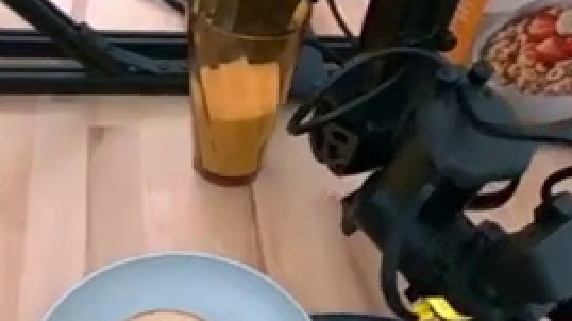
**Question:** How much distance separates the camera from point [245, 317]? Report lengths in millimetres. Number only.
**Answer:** 477

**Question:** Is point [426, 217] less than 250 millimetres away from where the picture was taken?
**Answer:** No

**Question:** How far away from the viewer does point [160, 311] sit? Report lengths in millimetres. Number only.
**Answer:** 463

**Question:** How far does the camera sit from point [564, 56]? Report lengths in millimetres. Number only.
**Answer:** 604

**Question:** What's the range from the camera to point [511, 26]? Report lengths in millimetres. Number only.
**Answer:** 580

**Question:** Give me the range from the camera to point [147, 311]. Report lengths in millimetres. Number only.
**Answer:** 463

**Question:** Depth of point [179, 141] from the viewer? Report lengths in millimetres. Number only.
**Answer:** 616

